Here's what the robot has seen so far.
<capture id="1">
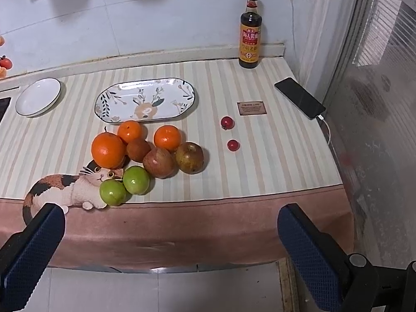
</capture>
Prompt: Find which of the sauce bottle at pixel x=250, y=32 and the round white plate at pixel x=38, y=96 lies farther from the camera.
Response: The round white plate

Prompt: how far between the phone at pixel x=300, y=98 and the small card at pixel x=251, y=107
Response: 0.152 m

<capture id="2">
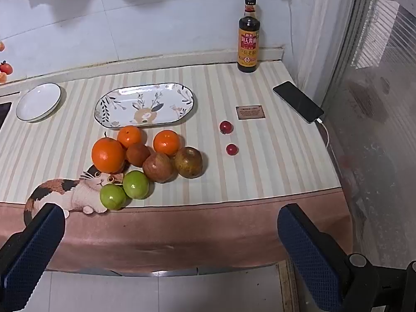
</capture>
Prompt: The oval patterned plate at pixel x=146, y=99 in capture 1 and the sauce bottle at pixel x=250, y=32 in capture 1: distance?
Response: 0.356 m

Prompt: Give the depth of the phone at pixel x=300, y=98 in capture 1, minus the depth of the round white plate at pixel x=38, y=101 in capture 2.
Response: -0.146 m

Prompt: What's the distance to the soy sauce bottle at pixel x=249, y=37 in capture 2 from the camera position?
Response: 0.677 m

